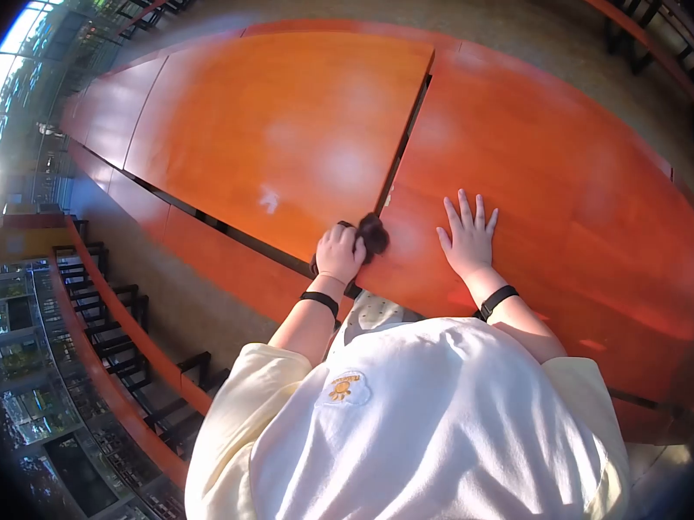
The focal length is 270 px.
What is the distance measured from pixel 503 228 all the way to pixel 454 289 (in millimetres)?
159

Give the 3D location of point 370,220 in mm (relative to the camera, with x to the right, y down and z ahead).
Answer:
(47, -77, 523)

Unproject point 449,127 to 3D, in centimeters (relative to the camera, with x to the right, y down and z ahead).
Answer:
(20.8, -27.2, 47.0)

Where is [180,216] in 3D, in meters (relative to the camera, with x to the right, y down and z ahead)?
(-0.900, -0.225, 1.228)

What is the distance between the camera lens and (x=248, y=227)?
635 millimetres

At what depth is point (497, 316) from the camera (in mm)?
378

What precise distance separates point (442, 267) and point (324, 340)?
272 mm

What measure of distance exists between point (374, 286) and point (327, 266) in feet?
0.365

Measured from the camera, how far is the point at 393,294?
0.552 meters

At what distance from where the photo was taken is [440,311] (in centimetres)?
52.8

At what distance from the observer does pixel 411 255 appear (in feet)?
1.738

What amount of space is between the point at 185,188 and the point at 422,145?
27.61 inches

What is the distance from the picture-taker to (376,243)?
1.701 feet

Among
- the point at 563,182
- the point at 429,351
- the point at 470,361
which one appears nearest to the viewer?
the point at 470,361

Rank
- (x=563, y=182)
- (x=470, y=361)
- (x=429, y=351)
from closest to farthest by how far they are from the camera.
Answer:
(x=470, y=361)
(x=429, y=351)
(x=563, y=182)

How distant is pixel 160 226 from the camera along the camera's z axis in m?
1.385

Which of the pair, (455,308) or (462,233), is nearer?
(462,233)

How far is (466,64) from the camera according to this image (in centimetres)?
50.0

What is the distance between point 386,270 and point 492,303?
0.227 m

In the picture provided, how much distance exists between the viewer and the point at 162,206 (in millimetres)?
1296

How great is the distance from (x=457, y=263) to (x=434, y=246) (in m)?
0.066

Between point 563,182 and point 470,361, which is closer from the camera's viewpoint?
point 470,361

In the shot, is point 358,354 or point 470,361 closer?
point 470,361
